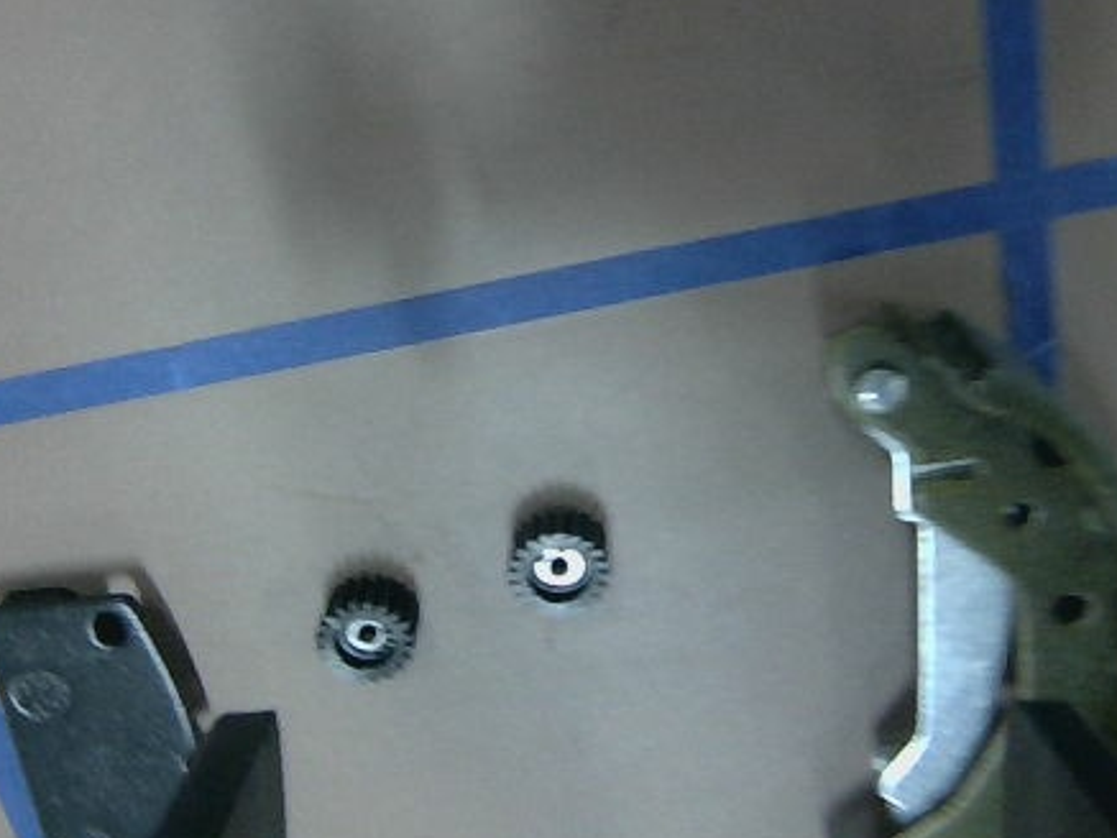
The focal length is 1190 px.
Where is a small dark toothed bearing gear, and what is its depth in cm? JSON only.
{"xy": [369, 622], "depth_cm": 25.0}
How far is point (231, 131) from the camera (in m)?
0.219
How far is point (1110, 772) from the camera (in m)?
0.125
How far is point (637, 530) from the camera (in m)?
0.248
